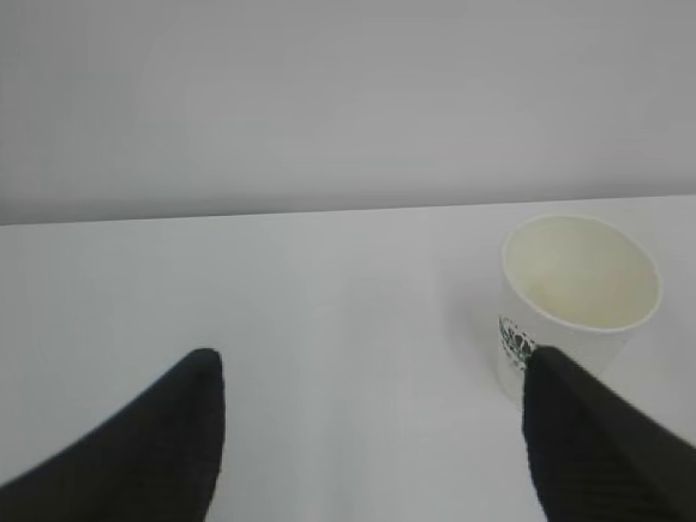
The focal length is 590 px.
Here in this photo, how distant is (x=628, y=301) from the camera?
1.111ft

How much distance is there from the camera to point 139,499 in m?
0.08

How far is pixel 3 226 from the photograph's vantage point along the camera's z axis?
530 mm

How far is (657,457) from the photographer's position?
0.08 m

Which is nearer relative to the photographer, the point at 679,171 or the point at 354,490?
the point at 354,490

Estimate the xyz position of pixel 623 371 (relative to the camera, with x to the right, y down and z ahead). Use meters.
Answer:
(0.193, 0.077, 0.415)

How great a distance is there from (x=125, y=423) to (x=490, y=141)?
463 millimetres

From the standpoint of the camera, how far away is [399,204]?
1.845 feet

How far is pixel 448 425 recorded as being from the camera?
39.2 centimetres

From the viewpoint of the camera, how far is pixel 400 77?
1.492 feet

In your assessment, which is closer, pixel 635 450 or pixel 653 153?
pixel 635 450

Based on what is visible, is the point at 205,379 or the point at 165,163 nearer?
the point at 205,379

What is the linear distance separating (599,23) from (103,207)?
17.59 inches

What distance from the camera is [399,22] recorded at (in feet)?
1.37

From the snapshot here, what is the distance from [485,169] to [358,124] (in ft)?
0.42

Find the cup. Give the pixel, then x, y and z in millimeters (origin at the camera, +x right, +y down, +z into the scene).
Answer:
(577, 298), at (151, 24, 387)

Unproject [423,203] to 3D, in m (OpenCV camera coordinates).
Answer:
(0.072, -0.055, 0.562)

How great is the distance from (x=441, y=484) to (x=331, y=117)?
0.29 metres
